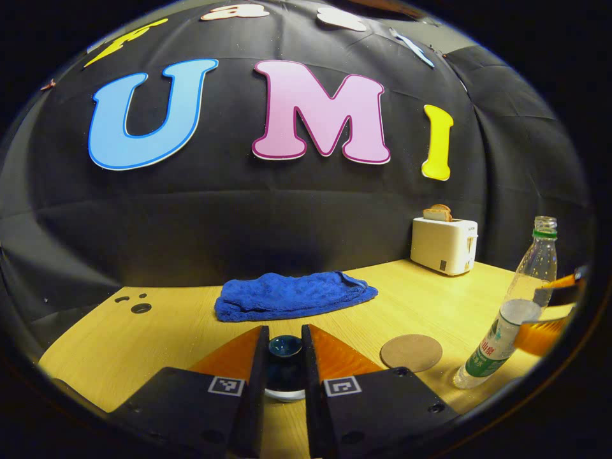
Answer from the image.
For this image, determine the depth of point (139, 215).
The camera is 33.0 cm from point (139, 215).
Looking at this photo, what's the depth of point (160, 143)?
It's about 28.4 cm away.
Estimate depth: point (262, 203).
That's 42.0 cm.
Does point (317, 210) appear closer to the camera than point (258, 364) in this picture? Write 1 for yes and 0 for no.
0
